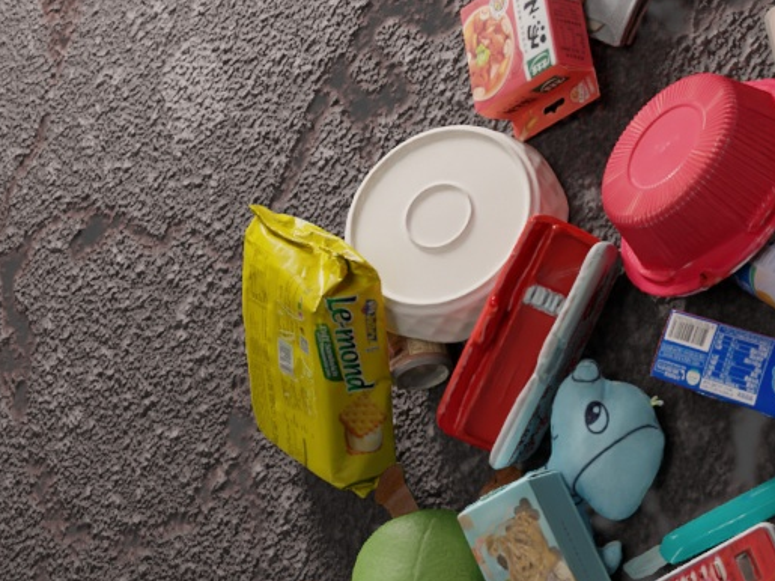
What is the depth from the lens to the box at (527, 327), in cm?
110.9
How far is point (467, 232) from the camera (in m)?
1.175
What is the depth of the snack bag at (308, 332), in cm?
122.5
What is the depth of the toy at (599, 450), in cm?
107.9
